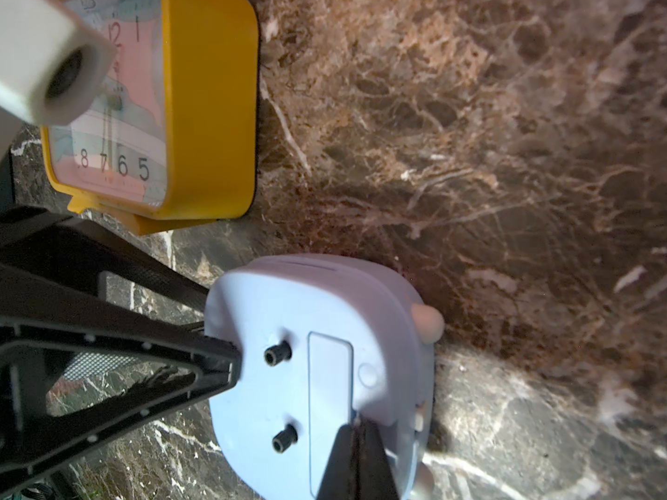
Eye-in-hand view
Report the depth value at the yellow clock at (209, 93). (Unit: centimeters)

13.6

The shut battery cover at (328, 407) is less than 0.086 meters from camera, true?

No.

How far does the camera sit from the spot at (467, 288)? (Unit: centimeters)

10.9

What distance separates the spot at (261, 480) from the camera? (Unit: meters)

0.126

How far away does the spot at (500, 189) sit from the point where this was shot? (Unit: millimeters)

99

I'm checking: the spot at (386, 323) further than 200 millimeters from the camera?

No.

